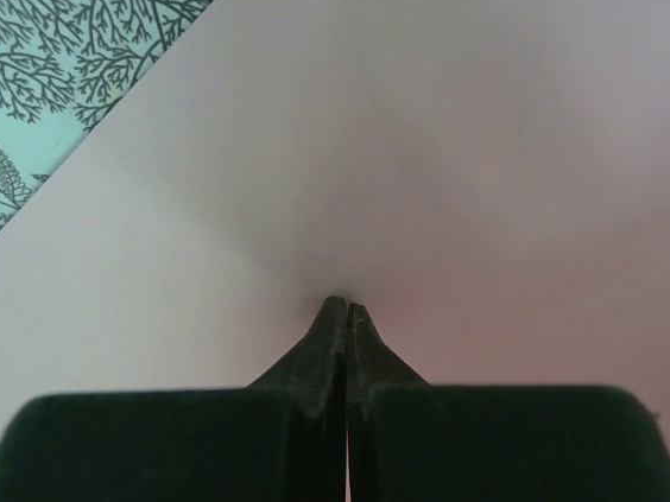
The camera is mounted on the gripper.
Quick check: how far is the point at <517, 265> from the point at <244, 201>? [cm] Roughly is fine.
Approximately 10 centimetres
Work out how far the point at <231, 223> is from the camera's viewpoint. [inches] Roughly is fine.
Approximately 5 inches
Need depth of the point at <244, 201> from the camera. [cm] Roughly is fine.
Approximately 12 centimetres
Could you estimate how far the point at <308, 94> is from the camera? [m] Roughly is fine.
Approximately 0.10 metres
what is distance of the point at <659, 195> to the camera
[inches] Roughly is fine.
Approximately 6 inches
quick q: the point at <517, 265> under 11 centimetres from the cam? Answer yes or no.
No
